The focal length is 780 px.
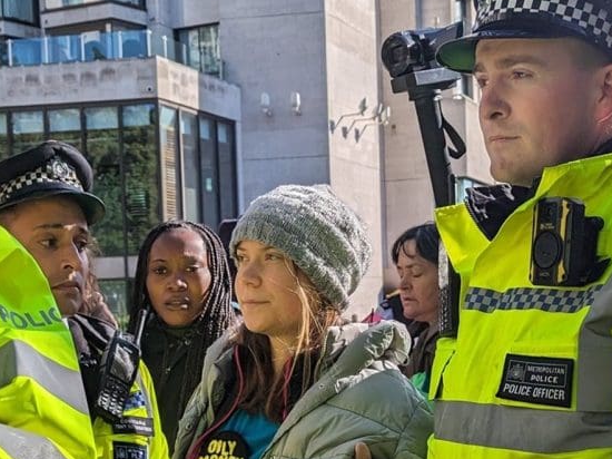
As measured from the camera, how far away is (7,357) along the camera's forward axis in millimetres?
1338

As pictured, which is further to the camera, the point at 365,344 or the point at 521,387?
the point at 365,344

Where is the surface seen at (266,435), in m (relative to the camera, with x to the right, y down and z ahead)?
(-0.12, 0.61, 2.29)

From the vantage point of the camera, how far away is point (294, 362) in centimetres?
232

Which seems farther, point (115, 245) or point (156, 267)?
point (115, 245)

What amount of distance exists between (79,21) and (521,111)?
64.8 feet

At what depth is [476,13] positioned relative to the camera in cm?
198

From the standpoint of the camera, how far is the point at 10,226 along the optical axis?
8.12 ft

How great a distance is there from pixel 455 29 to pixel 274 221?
2.71 feet

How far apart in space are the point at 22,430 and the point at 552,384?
0.96 meters

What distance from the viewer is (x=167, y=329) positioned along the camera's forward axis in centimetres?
380

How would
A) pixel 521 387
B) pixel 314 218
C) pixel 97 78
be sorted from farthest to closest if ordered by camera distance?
pixel 97 78 → pixel 314 218 → pixel 521 387

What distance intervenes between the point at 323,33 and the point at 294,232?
1841 cm

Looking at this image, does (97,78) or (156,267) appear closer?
(156,267)

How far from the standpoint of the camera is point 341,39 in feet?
68.4

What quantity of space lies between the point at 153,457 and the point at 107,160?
52.8 feet

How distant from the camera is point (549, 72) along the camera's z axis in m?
1.74

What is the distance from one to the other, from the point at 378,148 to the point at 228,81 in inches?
203

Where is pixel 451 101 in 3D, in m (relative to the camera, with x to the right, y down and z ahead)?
(4.17, -3.65, 22.57)

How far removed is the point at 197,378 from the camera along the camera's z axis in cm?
369

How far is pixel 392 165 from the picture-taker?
2376 centimetres

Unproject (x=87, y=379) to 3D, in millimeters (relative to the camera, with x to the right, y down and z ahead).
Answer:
(-616, 421, 2186)

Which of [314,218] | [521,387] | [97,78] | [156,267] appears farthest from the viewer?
[97,78]
